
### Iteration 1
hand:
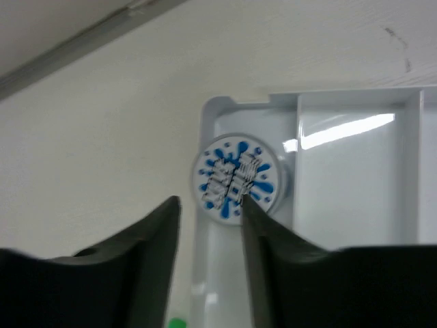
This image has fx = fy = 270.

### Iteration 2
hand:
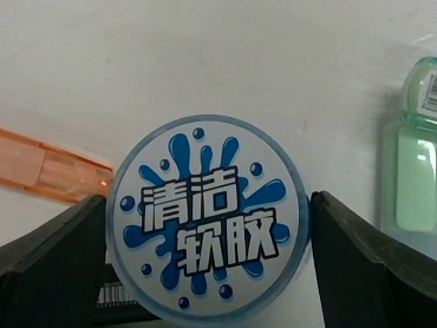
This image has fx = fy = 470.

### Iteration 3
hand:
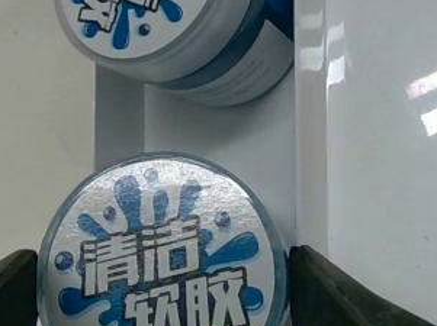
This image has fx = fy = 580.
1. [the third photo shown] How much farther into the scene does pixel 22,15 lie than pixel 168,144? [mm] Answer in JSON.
{"answer_mm": 48}
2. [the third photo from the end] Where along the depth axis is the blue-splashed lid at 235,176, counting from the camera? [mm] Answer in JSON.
{"answer_mm": 178}
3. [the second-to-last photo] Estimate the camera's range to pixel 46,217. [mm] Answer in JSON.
{"answer_mm": 232}
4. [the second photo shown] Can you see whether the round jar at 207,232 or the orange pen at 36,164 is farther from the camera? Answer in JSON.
{"answer": "orange pen"}
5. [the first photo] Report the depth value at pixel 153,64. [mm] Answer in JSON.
{"answer_mm": 298}
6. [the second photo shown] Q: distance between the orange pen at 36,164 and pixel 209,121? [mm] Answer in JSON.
{"answer_mm": 120}
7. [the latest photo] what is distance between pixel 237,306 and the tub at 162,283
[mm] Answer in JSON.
{"answer_mm": 18}
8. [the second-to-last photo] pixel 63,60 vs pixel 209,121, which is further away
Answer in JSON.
{"answer": "pixel 63,60"}
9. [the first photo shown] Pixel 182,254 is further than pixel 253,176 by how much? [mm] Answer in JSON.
{"answer_mm": 93}
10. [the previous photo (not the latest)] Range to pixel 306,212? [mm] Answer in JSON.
{"answer_mm": 130}
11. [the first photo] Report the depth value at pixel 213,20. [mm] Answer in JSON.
{"answer_mm": 281}
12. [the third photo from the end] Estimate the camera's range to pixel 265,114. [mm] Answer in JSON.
{"answer_mm": 246}
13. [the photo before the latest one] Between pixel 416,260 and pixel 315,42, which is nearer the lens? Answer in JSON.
{"answer": "pixel 416,260"}
